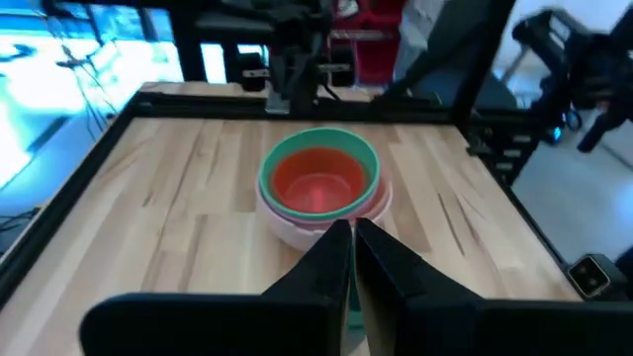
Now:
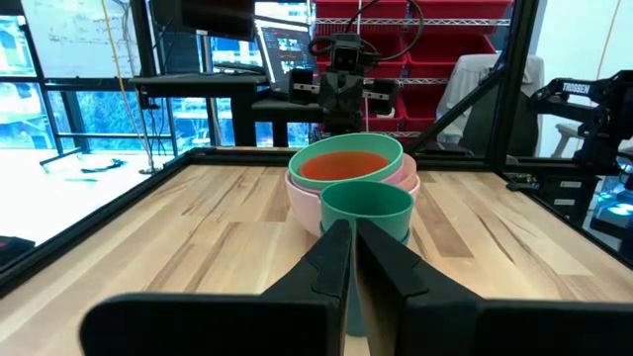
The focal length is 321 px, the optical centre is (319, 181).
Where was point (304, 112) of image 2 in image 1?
[255, 33]
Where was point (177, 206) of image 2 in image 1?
[135, 192]
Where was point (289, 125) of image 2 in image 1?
[240, 46]
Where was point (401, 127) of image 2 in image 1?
[364, 26]
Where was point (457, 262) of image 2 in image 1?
hidden
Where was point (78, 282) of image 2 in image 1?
[53, 316]
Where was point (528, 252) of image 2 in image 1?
[477, 242]
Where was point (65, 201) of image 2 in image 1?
out of view
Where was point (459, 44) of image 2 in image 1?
out of view
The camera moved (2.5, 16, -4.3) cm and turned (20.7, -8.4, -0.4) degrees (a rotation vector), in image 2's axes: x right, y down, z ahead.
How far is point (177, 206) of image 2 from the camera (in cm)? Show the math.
In image 1: (135, 192)
Lens distortion: small
Corrected for the turn = (135, 192) rotated by (-20.7, 8.4, 0.4) degrees = (181, 309)
Disparity in y = 309 - 206 = 103 px
Pixels from centre = 309 - 181 = 128 px
Depth = (focal length * move down - pixels from centre * move ahead) / disparity = (321 * 16 - 128 * (-4.3)) / 103 = (5136 - (-550.4)) / 103 = 5686.4 / 103 = 55.2 cm
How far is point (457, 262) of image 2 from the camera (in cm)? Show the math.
In image 1: hidden, so can't triangulate
Estimated depth ~ 40.8 cm
